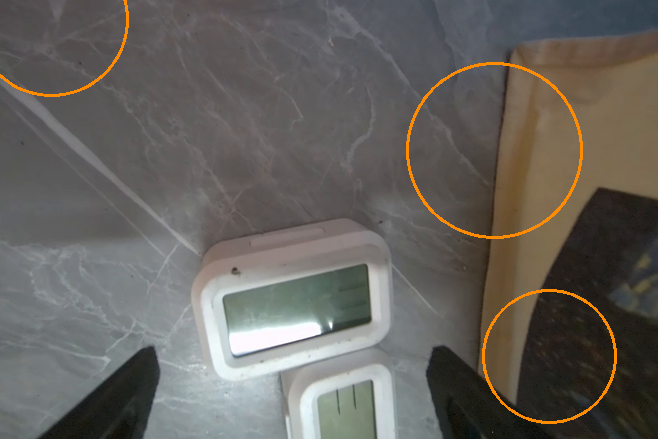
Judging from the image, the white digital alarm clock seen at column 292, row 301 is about 8.7 cm long.
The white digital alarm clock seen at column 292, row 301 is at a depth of 12.2 cm.
